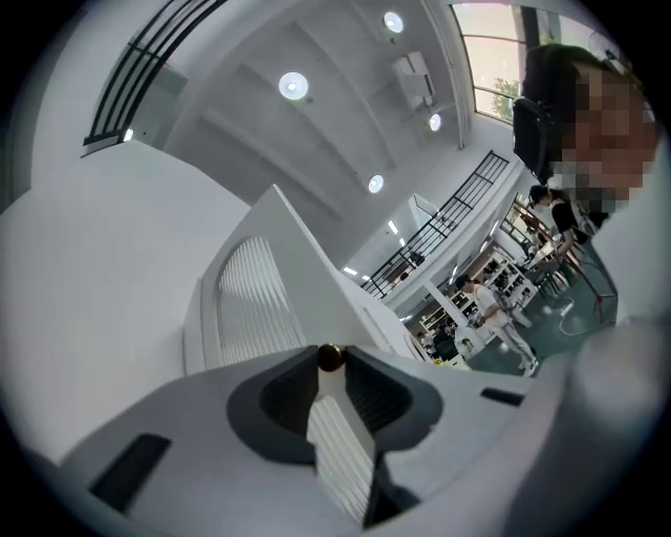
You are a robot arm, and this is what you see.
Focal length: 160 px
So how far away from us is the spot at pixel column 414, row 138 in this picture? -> Approximately 4.00 meters
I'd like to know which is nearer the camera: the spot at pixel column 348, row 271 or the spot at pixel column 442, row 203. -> The spot at pixel column 442, row 203
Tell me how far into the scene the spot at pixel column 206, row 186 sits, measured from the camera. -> Approximately 1.21 meters
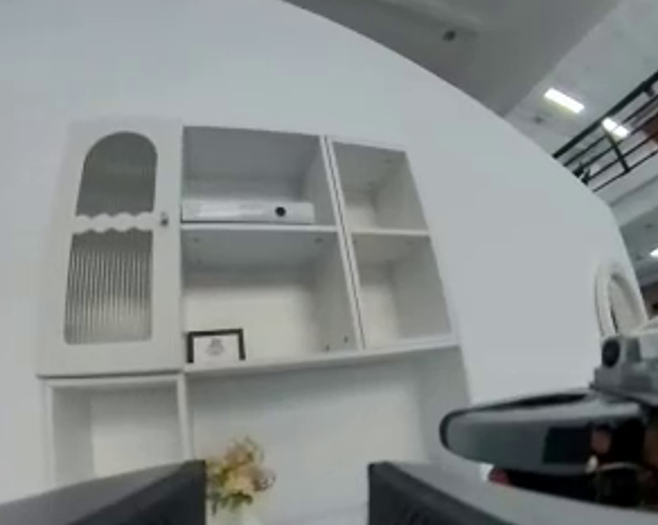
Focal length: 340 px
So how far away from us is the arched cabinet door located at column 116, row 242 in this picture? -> Approximately 0.66 meters
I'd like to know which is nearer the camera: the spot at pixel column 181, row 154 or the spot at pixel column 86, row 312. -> The spot at pixel column 86, row 312
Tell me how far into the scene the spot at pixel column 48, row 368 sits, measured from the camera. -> Approximately 0.51 meters
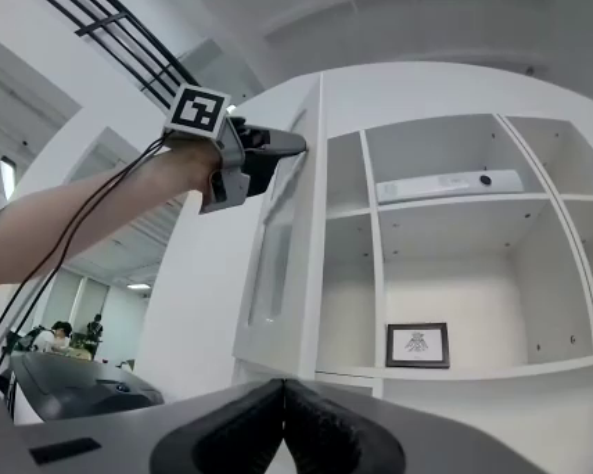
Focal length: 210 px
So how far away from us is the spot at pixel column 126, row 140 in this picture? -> Approximately 1.15 meters
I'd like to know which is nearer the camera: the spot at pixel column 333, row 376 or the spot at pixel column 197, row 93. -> The spot at pixel column 197, row 93
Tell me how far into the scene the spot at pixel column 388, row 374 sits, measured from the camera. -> Approximately 0.27 meters
